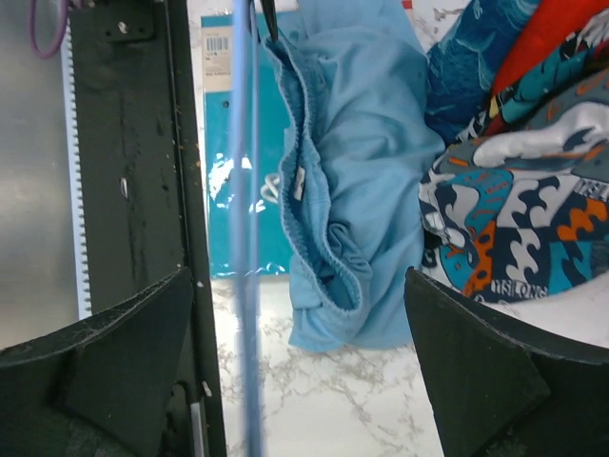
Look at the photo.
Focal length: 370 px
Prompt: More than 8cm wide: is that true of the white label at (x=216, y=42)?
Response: nope

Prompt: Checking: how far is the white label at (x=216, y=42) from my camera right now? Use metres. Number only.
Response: 0.431

